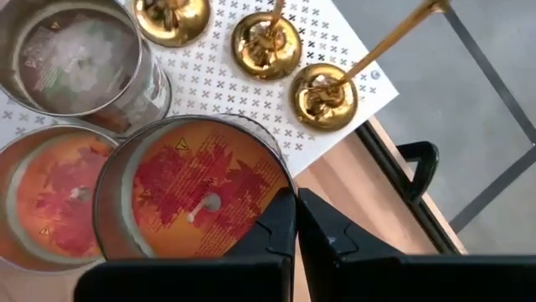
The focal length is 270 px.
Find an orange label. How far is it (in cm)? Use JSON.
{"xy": [56, 185], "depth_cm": 14.8}
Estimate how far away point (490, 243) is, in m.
1.324
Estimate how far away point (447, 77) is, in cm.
148.1
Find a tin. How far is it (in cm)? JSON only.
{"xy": [53, 160], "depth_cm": 14.9}
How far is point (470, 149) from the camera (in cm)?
144.4
